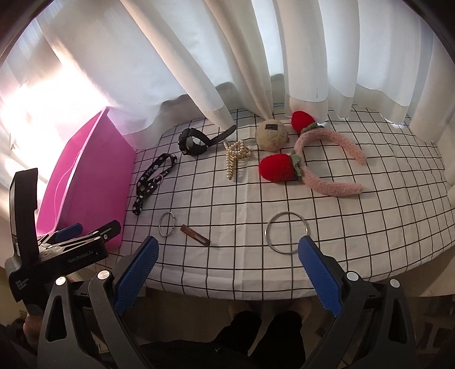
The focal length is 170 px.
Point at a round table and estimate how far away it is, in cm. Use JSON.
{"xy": [370, 227], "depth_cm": 23.0}
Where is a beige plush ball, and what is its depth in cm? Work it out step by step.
Location: (272, 135)
Edges: (254, 135), (288, 135)
Apparent size = 288 − 254 = 34 px
True size ≈ 6.8 cm
Distance from the camera = focal length × true size ÷ apparent size = 170 × 6.8 ÷ 34 = 34.0 cm
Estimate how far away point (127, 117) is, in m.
0.378
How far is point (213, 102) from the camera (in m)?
0.335
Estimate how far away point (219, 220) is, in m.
0.315
